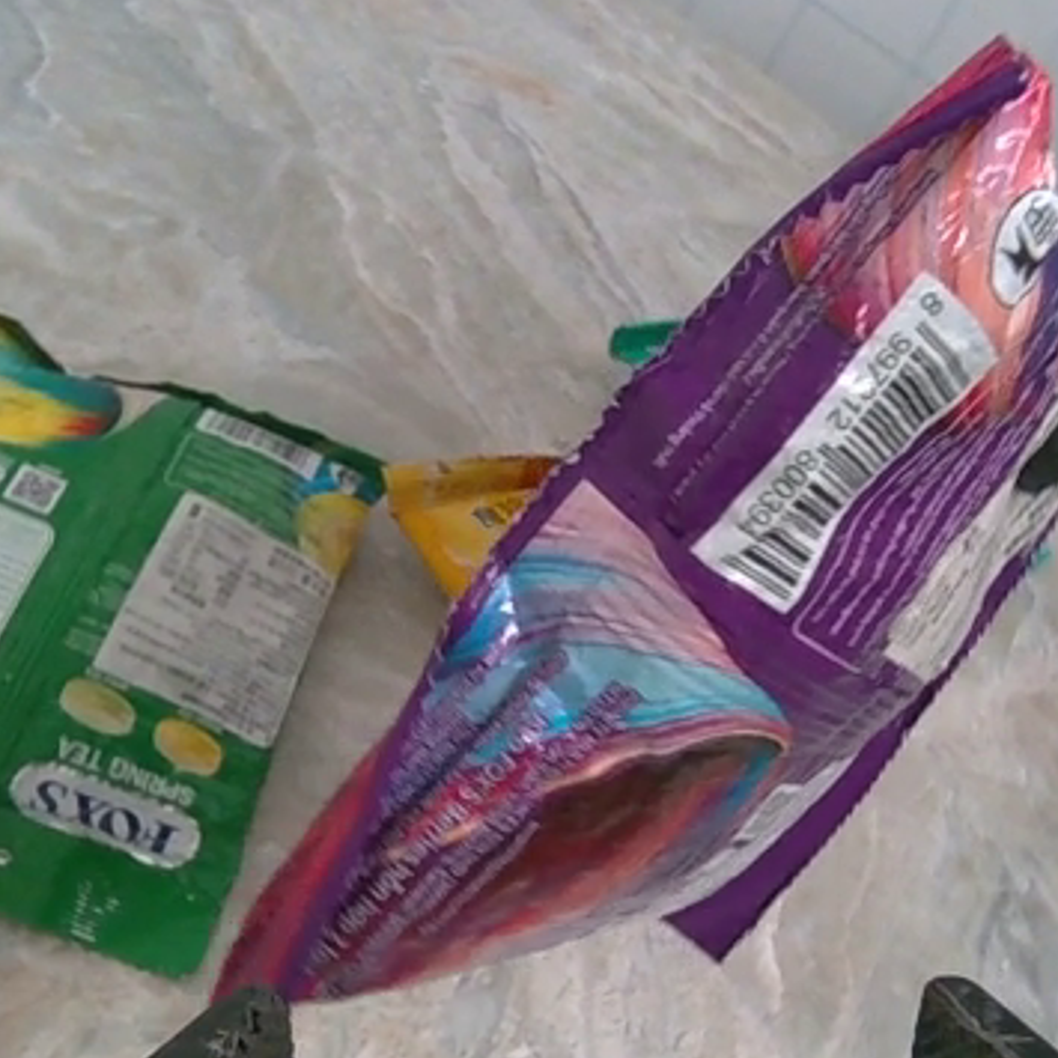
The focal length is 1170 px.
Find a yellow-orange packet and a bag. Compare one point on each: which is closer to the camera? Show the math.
Yellow-orange packet: at (454, 505), depth ≈ 36.5 cm
Bag: at (680, 669), depth ≈ 12.8 cm
Compare the depths: 12.8 < 36.5
Answer: bag
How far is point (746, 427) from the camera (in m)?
0.120
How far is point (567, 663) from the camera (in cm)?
12.3
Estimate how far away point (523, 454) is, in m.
0.424
